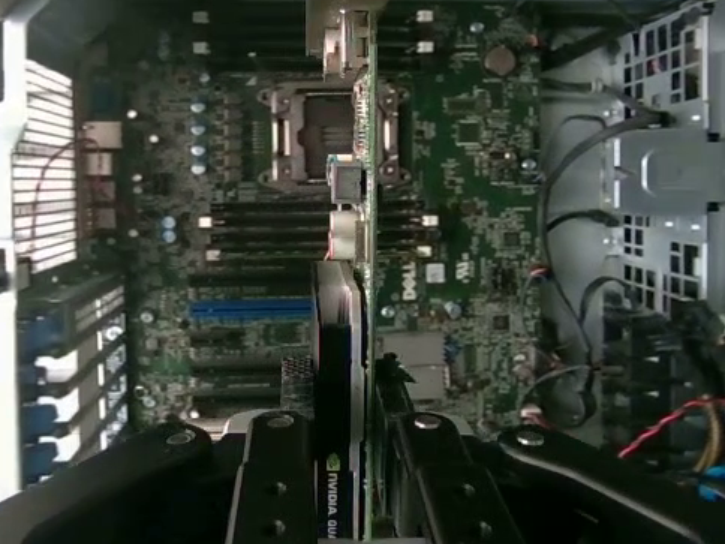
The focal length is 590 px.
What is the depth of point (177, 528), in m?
0.10
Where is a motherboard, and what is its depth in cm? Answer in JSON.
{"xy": [235, 123], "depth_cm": 39.9}
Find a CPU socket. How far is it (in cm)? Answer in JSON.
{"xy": [312, 114], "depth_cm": 40.0}
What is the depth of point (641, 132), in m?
0.33
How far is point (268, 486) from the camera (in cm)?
8.4
